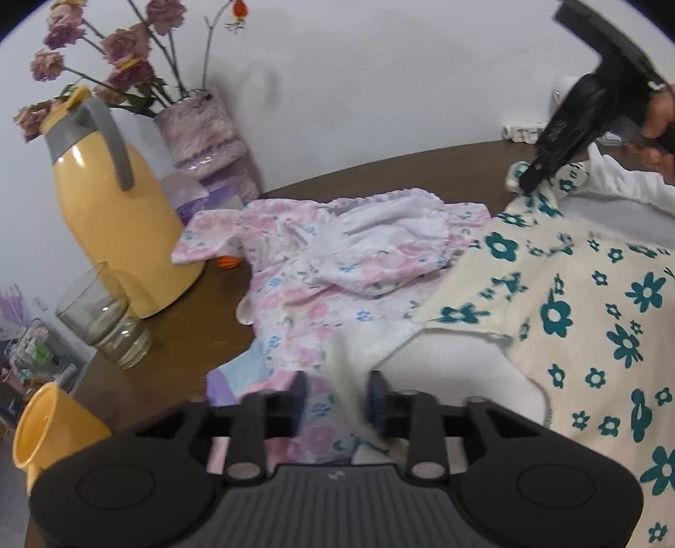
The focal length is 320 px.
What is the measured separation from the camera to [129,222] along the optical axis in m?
0.303

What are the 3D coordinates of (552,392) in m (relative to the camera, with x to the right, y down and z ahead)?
(0.120, 0.049, 0.141)

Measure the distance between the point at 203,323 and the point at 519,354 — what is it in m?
0.301

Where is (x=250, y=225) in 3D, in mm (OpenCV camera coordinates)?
(-84, -78, 292)

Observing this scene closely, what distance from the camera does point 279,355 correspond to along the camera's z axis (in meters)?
0.206

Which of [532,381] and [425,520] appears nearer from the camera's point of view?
[425,520]

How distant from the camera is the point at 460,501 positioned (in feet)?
0.160

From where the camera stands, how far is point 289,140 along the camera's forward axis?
21.15 inches

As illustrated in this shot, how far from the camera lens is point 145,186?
31.4 centimetres

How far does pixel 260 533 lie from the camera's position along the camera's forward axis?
42 mm

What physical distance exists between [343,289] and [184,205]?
0.355m

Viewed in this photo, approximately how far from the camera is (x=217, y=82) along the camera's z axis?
45.5cm

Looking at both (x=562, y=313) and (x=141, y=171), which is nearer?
(x=562, y=313)

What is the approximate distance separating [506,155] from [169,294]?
1.785 feet

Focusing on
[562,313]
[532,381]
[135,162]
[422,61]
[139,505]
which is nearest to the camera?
[139,505]

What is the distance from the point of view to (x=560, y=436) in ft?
0.205

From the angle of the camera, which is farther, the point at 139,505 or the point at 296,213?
the point at 296,213

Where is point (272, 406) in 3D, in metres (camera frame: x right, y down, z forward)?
(-0.021, 0.033, 0.099)

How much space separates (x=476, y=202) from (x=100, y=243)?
45.4 cm

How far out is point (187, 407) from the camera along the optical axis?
0.086m

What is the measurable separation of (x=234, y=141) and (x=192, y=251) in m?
0.330

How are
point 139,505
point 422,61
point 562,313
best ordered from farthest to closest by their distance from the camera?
point 422,61 → point 562,313 → point 139,505

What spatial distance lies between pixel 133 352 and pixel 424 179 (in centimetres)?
44.8
